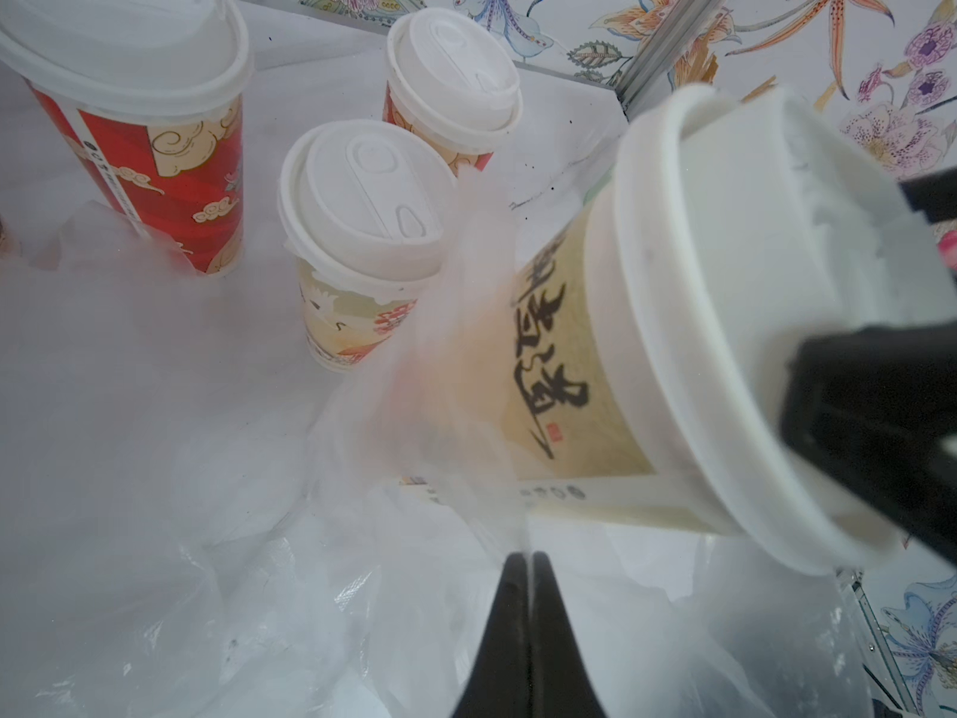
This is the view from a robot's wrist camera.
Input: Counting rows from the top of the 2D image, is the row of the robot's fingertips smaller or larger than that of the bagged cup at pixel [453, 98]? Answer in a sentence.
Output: The row number is larger for the robot's fingertips.
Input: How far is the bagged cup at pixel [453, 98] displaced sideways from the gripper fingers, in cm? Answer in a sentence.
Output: The sideways correction needed to align the end effector with the bagged cup at pixel [453, 98] is 4.3 centimeters left.
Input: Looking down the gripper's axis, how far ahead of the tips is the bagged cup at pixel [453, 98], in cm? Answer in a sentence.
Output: The along-axis distance from the fingertips to the bagged cup at pixel [453, 98] works out to 20.2 centimeters.
